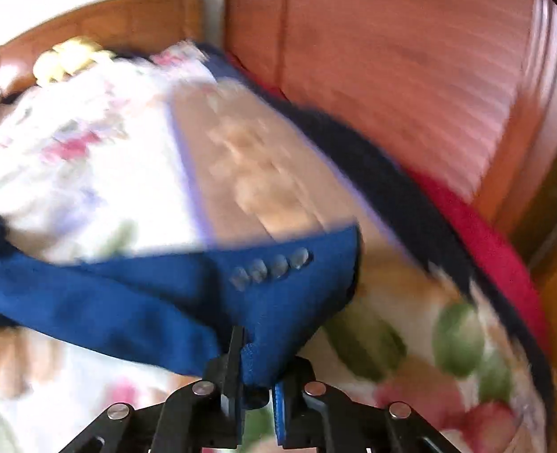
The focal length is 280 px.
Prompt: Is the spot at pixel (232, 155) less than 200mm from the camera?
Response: Nope.

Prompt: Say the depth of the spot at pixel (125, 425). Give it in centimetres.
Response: Roughly 5.2cm.

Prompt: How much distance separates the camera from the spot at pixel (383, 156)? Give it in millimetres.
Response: Roughly 389mm.

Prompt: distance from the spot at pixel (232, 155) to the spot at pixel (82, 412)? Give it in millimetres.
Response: Roughly 304mm.

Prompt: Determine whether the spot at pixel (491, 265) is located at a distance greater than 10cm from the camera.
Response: Yep.

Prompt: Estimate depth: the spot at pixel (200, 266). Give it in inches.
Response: Roughly 7.6in.

